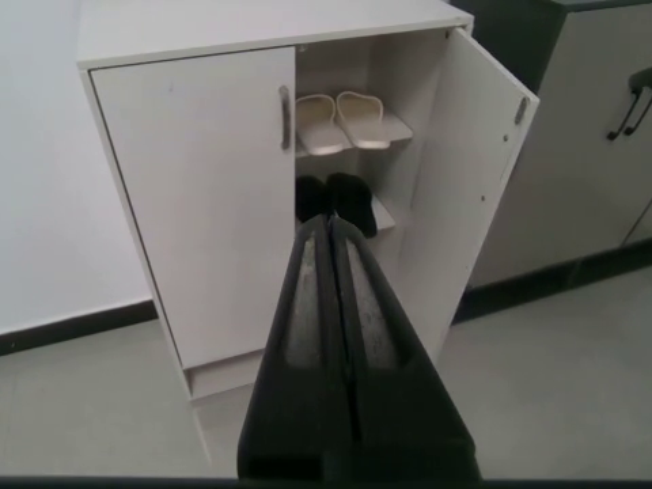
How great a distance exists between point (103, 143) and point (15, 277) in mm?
668

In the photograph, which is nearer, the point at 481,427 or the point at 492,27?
the point at 492,27

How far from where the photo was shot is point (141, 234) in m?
0.71

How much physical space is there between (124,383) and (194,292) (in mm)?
481

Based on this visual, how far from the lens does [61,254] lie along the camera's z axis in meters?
1.03

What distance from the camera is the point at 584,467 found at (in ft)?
3.56

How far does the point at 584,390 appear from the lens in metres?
1.24

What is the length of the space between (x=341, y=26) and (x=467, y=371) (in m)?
0.96

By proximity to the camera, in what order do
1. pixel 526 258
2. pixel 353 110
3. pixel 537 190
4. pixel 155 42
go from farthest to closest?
pixel 526 258
pixel 537 190
pixel 353 110
pixel 155 42

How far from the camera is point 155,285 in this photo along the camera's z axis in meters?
0.79

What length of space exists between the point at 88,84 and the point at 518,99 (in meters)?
0.58

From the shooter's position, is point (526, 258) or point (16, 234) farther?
point (526, 258)

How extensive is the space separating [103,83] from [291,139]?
0.910ft

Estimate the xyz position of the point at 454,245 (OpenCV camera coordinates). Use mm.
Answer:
(246, 2, 897)

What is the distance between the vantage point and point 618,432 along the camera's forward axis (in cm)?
115.9

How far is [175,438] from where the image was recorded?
1.05 metres

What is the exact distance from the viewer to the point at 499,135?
722 millimetres

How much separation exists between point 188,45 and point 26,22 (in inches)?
15.71

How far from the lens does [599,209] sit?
1238mm

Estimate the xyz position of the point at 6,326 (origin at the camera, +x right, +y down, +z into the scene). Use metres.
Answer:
(-0.841, 0.216, 1.101)

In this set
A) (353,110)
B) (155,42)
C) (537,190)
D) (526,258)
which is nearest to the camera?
(155,42)

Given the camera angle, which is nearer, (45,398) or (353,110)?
(353,110)

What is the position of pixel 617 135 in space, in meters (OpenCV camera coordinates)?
(0.643, -0.243, 1.048)
